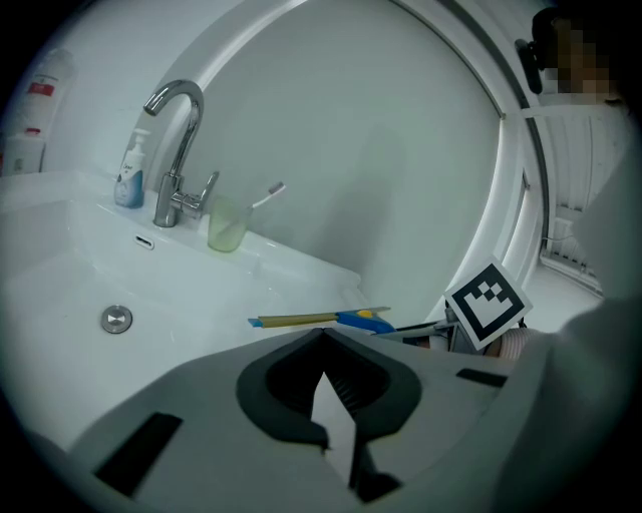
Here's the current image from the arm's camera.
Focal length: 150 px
is point (410, 297) nearer to camera compared to the squeegee at (330, 319)
Answer in JSON.
Answer:
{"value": false}
Point (208, 332) further away than point (361, 198)? Answer in JSON.
Answer:
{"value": false}
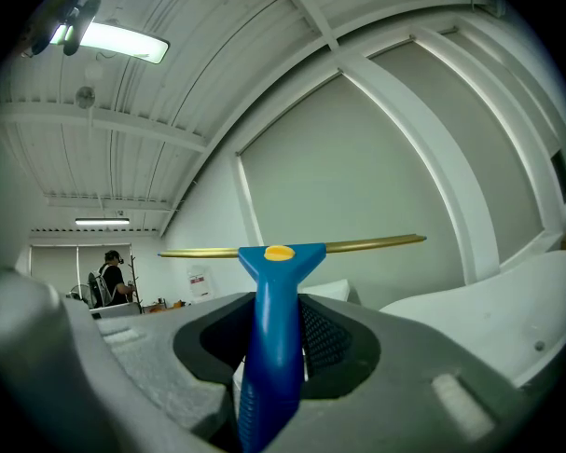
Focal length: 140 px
is point (379, 160) nearer to camera compared to point (250, 188)
Answer in JSON.
Answer:
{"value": true}
Point (280, 180) further away than point (212, 308)? Answer in JSON.
Answer:
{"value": true}
